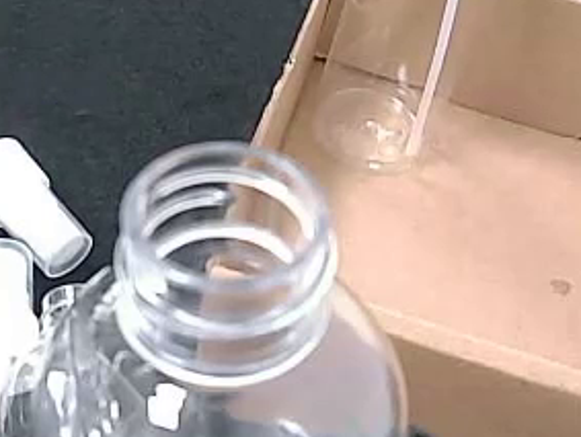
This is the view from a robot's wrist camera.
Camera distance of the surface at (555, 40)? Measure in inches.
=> 13.4 inches
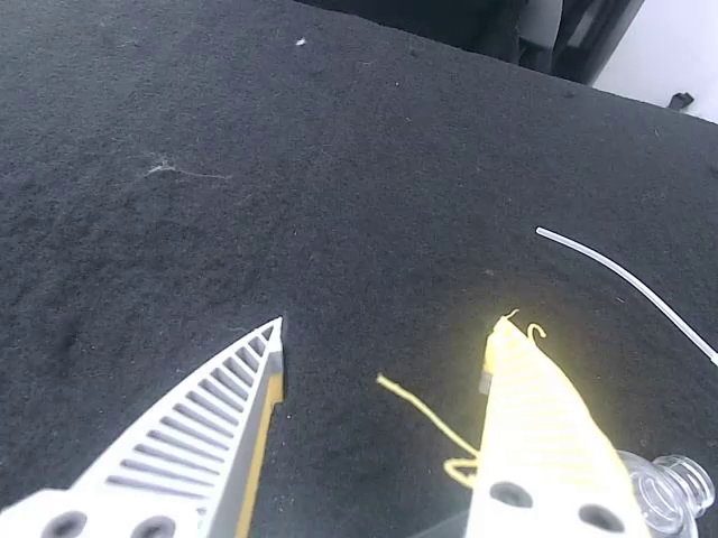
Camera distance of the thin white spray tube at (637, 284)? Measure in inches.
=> 10.1 inches
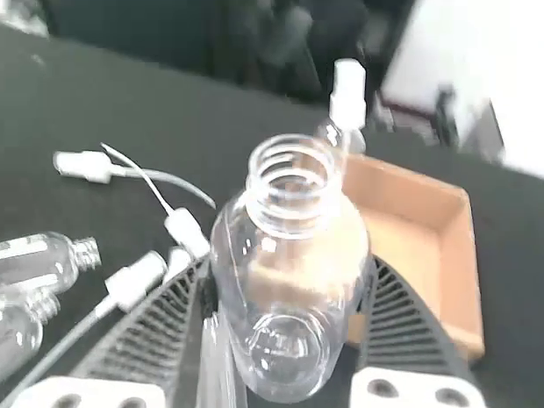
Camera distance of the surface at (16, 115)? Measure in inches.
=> 16.2 inches
